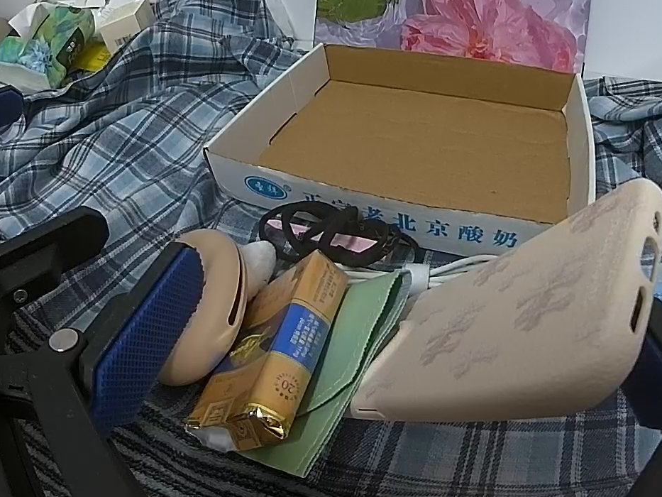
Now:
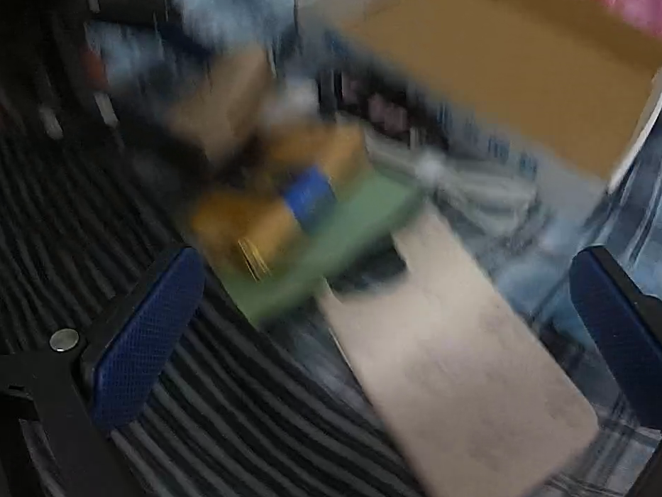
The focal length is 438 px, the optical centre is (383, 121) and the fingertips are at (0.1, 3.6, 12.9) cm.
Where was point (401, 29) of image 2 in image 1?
[311, 146]
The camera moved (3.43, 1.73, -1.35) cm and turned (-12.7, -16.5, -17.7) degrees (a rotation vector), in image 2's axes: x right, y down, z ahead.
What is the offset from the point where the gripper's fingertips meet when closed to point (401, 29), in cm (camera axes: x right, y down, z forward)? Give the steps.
Match in image 1: (311, 146)
Lens distortion: small
Corrected for the turn = (311, 146) rotated by (12.7, 16.5, 17.7) degrees = (447, 45)
Disparity in x = 447 − 401 = 46 px
Pixels from centre = 447 − 383 = 64 px
Depth = (focal length × move right − pixels from centre × move ahead) / disparity = (438 × 3.43 − 64 × (-1.35)) / 46 = (1502.34 − (-86.4)) / 46 = 1588.74 / 46 = 34.5 cm
Right of the camera = (x − centre x) × depth / focal length = (401 − 383) × 34.5 / 438 = 1.4 cm
Down from the camera = (y − centre y) × depth / focal length = (29 − 121) × 34.5 / 438 = -7.2 cm
From the fingertips = (right, down, depth) − fingertips = (1.4, -7.2, 34.5) − (0.1, 3.6, 12.9) = (1.3, -10.8, 21.6) cm
Is that point where the fingertips would close? no
